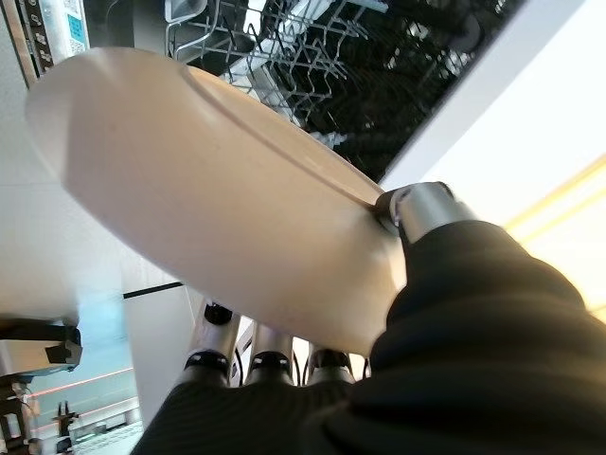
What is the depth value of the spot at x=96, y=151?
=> 3 in
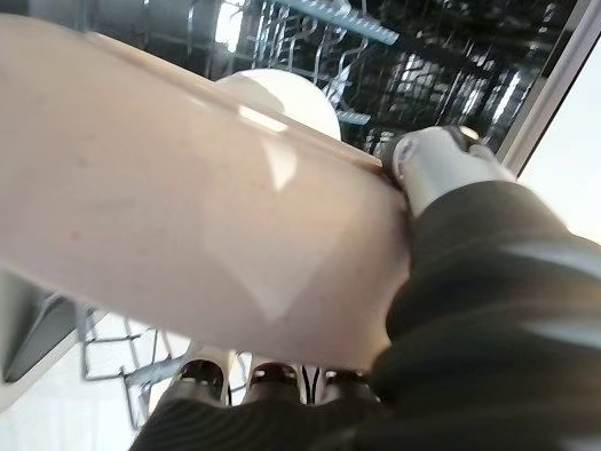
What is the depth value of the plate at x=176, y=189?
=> 3 in
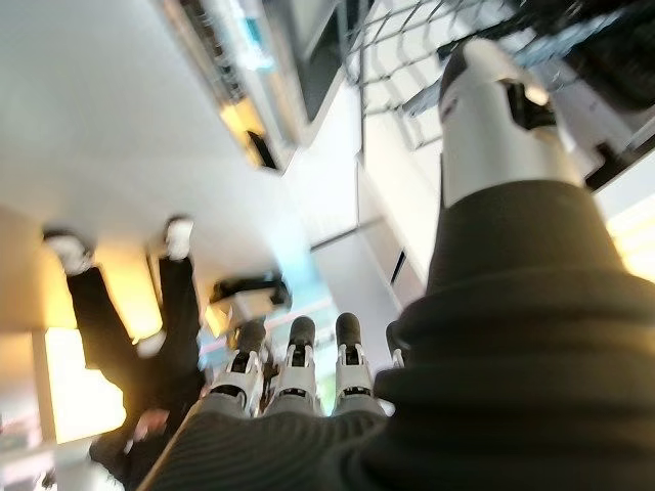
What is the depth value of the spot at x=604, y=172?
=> 14 in
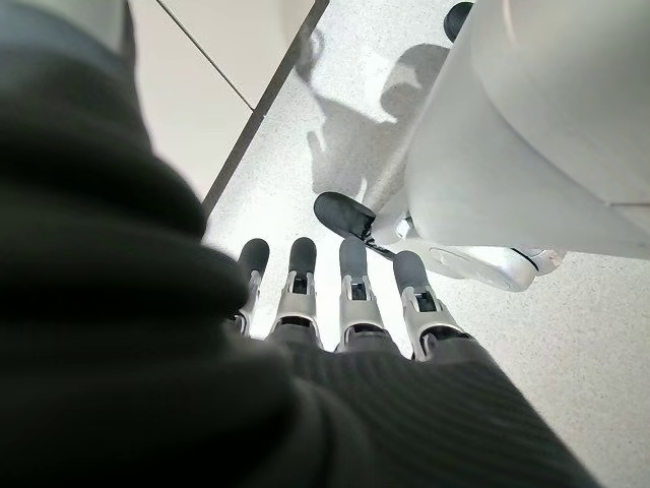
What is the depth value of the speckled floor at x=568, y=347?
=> 19 in
